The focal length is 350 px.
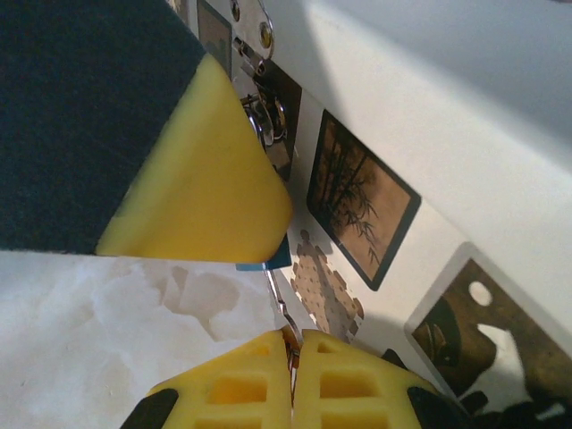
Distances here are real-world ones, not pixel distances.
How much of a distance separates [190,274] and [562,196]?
0.543 feet

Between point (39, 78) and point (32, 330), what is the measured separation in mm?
172

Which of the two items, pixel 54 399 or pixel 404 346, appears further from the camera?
pixel 54 399

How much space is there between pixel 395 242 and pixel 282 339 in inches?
1.57

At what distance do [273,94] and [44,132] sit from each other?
5.4 centimetres

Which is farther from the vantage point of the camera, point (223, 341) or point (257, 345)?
point (223, 341)

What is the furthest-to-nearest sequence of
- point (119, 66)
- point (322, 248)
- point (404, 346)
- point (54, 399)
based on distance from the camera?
point (54, 399) > point (322, 248) > point (404, 346) > point (119, 66)

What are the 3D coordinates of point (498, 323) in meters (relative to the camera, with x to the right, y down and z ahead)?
(0.028, 0.014, 0.046)

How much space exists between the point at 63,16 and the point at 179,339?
0.143 meters

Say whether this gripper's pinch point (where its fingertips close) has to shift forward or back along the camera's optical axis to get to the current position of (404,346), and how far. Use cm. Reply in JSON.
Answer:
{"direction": "back", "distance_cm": 2.5}

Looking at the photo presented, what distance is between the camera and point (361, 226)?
0.069m

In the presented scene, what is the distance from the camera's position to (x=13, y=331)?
17.0 cm

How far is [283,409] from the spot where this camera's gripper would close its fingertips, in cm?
3.5

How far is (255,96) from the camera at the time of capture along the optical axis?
0.297 feet

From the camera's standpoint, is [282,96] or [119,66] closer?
[119,66]

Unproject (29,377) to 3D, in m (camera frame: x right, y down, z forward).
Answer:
(-0.115, 0.072, 0.156)

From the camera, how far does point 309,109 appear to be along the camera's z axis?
0.074 m

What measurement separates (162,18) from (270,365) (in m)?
0.065

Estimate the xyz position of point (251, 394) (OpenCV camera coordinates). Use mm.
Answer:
(-7, 36, 72)

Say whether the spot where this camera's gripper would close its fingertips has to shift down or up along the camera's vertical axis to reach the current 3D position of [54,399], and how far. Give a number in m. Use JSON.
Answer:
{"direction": "down", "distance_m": 0.043}

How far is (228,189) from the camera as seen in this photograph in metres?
0.061

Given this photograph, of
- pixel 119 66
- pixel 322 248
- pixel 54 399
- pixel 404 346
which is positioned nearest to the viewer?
pixel 119 66

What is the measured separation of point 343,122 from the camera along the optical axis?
64 mm

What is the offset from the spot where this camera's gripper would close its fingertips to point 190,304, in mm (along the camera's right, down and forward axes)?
(-47, 6, 76)

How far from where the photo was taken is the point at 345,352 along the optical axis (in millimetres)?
78

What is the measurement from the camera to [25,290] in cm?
18.2

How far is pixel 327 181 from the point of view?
77 mm
